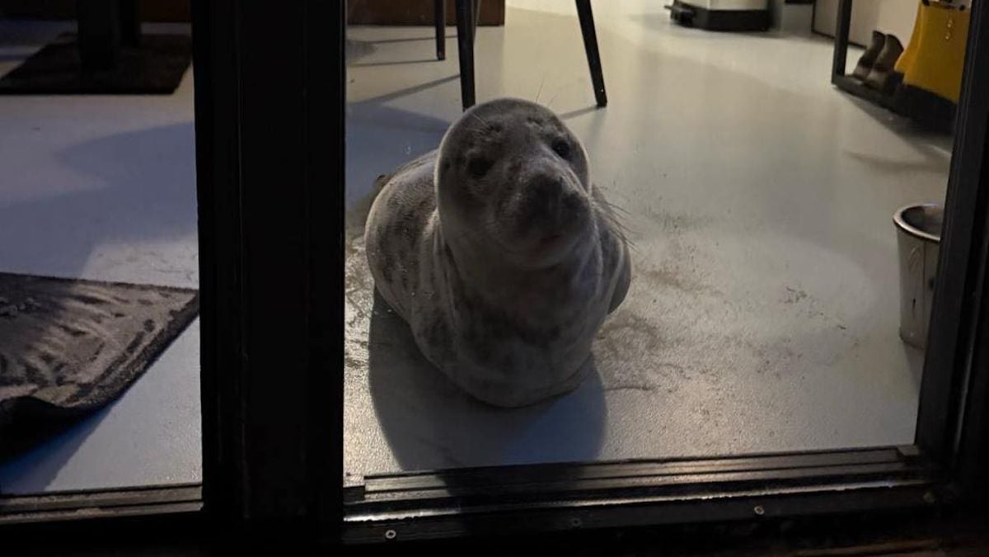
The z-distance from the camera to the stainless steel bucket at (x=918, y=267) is 2.9 metres.
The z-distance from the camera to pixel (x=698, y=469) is 2.5 metres.
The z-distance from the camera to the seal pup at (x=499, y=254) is 2.6 metres.
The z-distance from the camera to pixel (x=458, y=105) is 2.6 metres.
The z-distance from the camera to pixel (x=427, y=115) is 2.7 metres.
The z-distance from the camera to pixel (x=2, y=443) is 2.5 metres.
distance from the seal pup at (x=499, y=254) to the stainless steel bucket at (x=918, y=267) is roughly 0.7 metres
